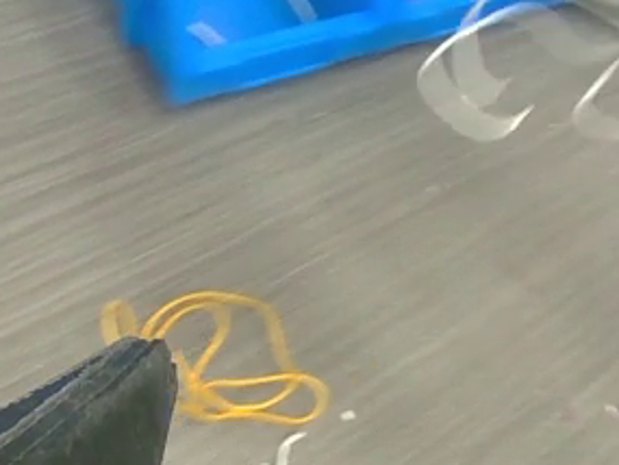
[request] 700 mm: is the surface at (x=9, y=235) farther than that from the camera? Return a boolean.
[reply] False
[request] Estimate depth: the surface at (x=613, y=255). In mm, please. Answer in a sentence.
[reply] From where the picture was taken, the surface at (x=613, y=255) is about 604 mm away.
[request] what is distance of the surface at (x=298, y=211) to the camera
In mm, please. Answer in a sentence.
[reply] The photo places the surface at (x=298, y=211) at a depth of 548 mm.
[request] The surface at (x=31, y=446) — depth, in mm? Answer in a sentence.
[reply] Seen from the camera, the surface at (x=31, y=446) lies at a depth of 101 mm.
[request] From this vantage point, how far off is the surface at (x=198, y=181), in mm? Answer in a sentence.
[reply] In camera coordinates, the surface at (x=198, y=181) has a depth of 538 mm.
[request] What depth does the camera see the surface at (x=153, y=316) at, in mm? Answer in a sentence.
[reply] The distance between the lens and the surface at (x=153, y=316) is 492 mm.
